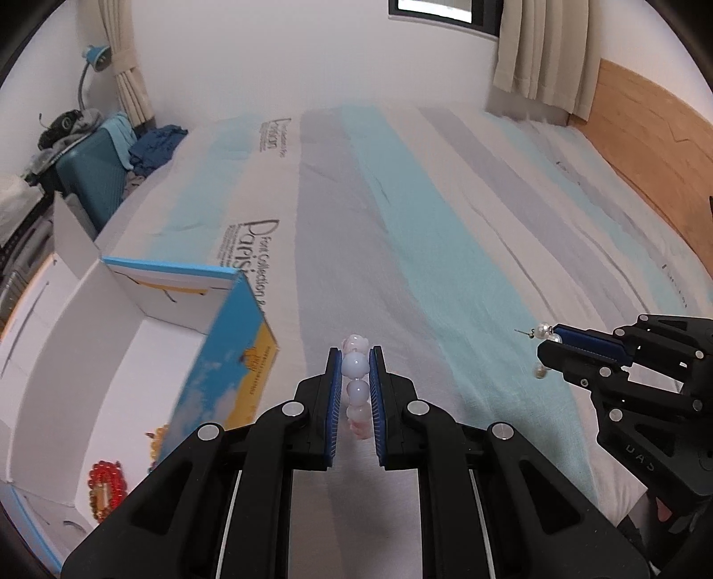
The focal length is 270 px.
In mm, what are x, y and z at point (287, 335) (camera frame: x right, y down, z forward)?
(-75, 48, 298)

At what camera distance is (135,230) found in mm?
468

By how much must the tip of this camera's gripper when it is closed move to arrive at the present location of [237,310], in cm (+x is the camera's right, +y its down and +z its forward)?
(-8.8, -2.1, 6.2)

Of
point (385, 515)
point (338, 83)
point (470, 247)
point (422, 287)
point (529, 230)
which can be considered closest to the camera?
point (385, 515)

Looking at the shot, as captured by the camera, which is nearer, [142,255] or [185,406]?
[185,406]

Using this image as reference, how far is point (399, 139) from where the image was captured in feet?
2.30

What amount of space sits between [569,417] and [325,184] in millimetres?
581

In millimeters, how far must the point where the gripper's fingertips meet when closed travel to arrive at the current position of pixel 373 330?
175

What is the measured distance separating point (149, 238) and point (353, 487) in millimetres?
564

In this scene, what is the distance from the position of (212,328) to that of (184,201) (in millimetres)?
535

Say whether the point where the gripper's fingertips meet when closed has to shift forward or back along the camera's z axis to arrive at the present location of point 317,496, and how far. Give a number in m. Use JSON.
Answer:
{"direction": "forward", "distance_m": 0.056}

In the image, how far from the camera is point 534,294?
1.097 ft

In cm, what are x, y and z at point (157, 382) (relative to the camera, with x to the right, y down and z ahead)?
(-23.1, 10.6, 24.8)

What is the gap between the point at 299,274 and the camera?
1.201 feet

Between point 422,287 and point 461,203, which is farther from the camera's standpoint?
point 461,203

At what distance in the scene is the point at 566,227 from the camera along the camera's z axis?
461 millimetres

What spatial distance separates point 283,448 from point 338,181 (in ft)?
1.84

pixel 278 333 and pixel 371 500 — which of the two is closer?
pixel 371 500

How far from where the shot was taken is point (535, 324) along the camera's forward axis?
0.30 metres

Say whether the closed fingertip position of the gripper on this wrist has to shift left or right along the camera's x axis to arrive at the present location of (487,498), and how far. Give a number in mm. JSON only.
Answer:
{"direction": "right", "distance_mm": 37}

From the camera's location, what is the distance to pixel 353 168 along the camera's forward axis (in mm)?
590

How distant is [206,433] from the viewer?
64 millimetres

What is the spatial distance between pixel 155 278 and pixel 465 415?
0.34 meters

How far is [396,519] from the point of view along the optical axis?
173mm

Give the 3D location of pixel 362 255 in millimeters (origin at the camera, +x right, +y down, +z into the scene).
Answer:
(12, -53, 389)

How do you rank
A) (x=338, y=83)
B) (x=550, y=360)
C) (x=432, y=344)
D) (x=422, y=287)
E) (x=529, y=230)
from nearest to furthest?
(x=550, y=360) < (x=432, y=344) < (x=422, y=287) < (x=529, y=230) < (x=338, y=83)

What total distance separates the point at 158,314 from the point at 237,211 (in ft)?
0.90
